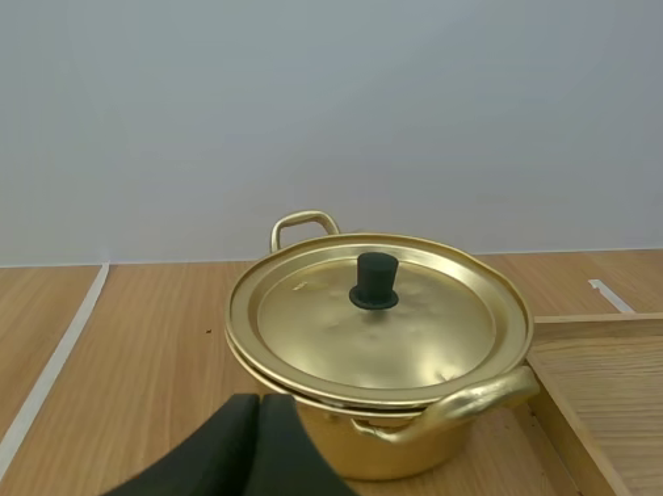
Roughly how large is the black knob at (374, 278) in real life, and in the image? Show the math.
True size: about 3.1 cm
Edges: (374, 252), (374, 310)
Size in the image = 310 - 252 = 58 px
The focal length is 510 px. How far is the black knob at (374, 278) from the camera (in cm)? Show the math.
Depth = focal length * true size / size in the image = 510 * 3.1 / 58 = 27.3 cm
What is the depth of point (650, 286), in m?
0.457
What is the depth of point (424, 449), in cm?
25.6
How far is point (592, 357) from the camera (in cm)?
35.4
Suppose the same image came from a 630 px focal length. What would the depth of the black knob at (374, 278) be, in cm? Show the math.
Depth = focal length * true size / size in the image = 630 * 3.1 / 58 = 33.7 cm
